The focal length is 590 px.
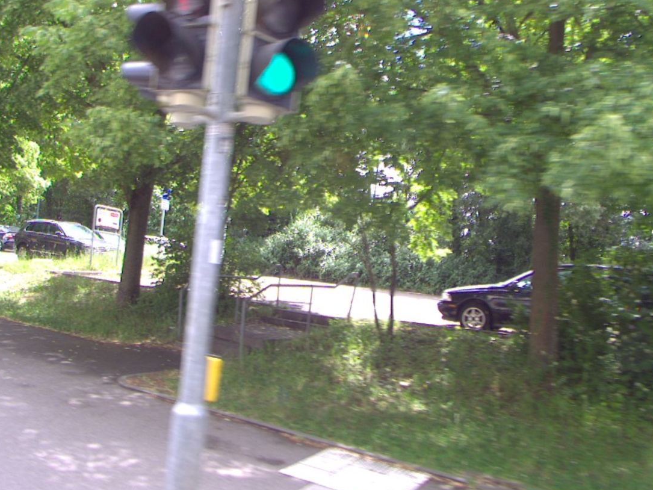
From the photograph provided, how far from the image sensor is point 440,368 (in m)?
8.52

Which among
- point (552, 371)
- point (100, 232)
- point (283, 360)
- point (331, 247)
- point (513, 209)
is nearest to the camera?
point (513, 209)

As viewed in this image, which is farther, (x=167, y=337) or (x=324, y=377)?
(x=167, y=337)

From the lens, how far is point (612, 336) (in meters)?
8.02

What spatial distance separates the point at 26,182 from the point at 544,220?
17.9 m

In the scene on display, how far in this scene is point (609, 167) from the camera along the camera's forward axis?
3.66 meters

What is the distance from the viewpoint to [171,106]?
2.71m

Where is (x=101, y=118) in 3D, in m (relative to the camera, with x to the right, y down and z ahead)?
(-2.09, -1.12, 5.48)

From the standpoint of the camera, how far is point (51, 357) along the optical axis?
24.3 feet

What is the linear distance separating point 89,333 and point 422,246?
6617mm

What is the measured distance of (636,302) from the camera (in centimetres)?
839

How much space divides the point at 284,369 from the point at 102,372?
257 cm

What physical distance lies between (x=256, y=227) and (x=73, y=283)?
5779mm

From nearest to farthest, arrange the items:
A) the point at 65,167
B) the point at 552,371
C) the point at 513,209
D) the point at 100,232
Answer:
the point at 513,209 < the point at 552,371 < the point at 65,167 < the point at 100,232

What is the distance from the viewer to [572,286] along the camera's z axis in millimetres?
8439

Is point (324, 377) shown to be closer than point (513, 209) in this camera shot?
No

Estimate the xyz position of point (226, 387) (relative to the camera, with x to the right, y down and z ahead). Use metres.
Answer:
(-1.19, 1.63, 6.89)

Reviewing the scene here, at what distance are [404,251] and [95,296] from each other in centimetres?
892

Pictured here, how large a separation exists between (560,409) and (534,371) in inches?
36.9

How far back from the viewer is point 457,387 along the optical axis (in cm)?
756

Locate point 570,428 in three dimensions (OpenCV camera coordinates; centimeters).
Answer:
(270, 196, 663)

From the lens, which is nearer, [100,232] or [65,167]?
[65,167]

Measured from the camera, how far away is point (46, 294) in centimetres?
1336
